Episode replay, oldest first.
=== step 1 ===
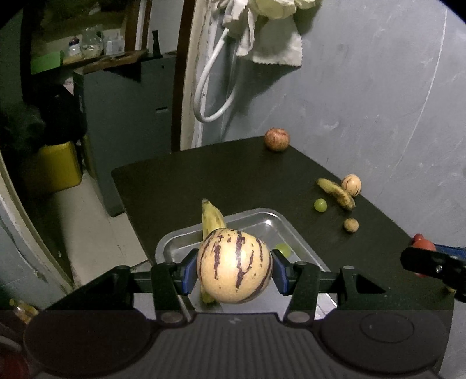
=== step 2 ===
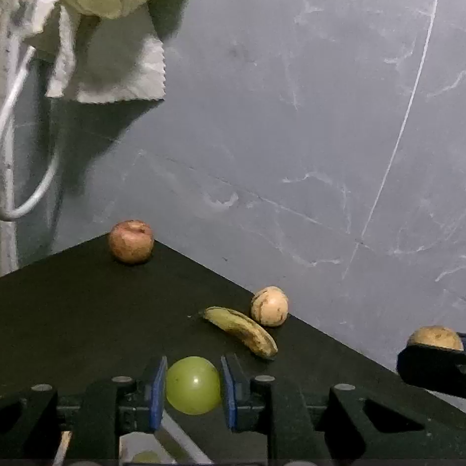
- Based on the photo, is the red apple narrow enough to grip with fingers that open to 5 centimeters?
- No.
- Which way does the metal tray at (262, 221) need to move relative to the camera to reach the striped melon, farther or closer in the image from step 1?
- Closer.
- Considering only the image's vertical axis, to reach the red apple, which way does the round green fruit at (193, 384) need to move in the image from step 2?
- Up.
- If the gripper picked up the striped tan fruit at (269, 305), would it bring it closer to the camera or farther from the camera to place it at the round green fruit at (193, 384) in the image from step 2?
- Closer.
